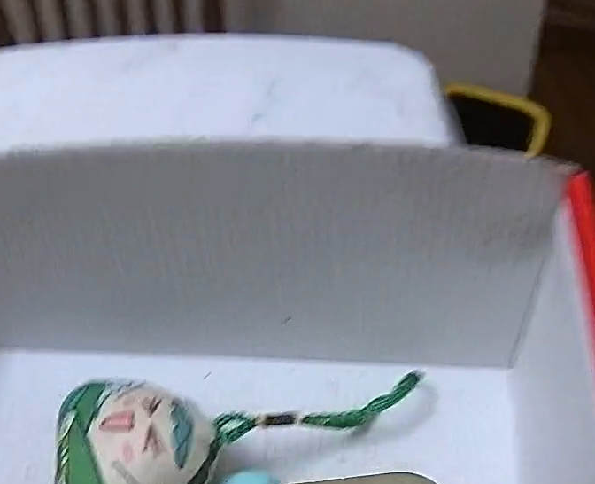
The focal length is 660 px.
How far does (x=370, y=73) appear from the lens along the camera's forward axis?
43.9 cm

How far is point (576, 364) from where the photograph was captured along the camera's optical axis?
0.556ft

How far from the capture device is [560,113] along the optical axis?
175.7 centimetres

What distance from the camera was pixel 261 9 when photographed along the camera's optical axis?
3.871 ft

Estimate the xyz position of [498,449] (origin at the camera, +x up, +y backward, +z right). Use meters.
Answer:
(-0.079, -0.240, 0.078)

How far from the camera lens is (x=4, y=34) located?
106.8cm

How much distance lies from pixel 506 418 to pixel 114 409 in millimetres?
152

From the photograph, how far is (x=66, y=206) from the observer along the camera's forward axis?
8.92 inches

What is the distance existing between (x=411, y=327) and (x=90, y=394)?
0.408 feet

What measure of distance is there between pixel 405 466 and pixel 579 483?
0.091m

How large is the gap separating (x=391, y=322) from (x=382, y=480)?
11.6cm

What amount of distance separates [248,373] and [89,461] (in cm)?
8.6

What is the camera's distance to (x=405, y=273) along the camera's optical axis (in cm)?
23.3

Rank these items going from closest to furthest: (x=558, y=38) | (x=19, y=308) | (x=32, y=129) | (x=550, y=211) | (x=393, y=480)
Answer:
(x=393, y=480) < (x=550, y=211) < (x=19, y=308) < (x=32, y=129) < (x=558, y=38)

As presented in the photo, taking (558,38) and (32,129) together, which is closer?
(32,129)

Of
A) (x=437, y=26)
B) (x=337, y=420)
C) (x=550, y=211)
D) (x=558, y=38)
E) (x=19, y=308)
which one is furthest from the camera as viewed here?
(x=558, y=38)

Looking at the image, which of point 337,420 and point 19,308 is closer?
point 337,420

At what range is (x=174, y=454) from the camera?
0.672 ft

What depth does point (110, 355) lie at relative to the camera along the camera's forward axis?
281 mm

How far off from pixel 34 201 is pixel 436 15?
1.082 metres

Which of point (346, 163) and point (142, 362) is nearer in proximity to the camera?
point (346, 163)

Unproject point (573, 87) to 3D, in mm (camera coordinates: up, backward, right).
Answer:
(496, -1860, 820)

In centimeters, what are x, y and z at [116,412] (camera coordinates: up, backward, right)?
(-5.6, -21.4, -6.2)
